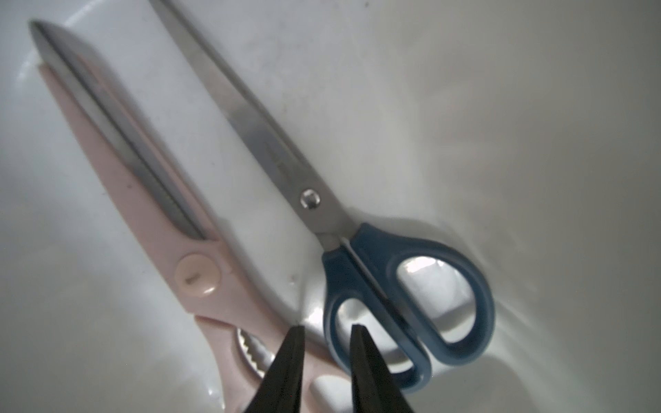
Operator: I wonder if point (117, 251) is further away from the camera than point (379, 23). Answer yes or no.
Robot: yes
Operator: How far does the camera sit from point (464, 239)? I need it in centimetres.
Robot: 9.6
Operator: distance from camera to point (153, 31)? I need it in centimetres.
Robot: 7.8
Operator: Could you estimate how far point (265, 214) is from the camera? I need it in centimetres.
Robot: 9.4
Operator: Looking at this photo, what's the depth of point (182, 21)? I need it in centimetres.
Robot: 7.7
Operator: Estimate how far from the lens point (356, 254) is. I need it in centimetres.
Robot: 9.4
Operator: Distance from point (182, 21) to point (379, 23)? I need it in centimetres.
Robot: 6.6
